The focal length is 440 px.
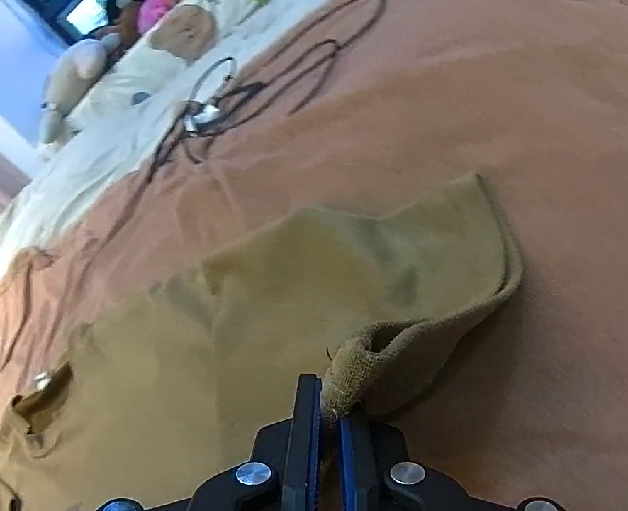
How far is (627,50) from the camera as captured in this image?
0.183m

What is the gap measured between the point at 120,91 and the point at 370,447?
1.309 metres

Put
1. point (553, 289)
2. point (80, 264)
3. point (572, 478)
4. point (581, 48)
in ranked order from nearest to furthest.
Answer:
point (572, 478)
point (553, 289)
point (581, 48)
point (80, 264)

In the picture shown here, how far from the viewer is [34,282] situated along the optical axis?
2.164ft

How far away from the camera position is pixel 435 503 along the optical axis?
0.070 metres

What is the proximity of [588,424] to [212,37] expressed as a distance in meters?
1.241

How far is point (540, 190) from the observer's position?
17.2cm

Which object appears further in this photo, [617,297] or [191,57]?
[191,57]

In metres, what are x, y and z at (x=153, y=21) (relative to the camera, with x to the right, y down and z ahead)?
(-0.468, -0.683, 1.168)

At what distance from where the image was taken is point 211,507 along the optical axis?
0.070 meters

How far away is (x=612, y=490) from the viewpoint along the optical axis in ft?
0.308

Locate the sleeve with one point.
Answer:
(396, 365)

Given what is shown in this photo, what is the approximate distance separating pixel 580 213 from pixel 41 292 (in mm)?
664

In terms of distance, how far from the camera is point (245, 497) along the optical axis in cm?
7.4

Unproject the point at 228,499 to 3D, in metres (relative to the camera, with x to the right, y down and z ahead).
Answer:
(-0.015, 0.043, 0.073)

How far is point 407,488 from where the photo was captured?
0.245 feet

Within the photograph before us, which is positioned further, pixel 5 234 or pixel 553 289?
pixel 5 234

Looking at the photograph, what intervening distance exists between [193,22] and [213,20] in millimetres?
54
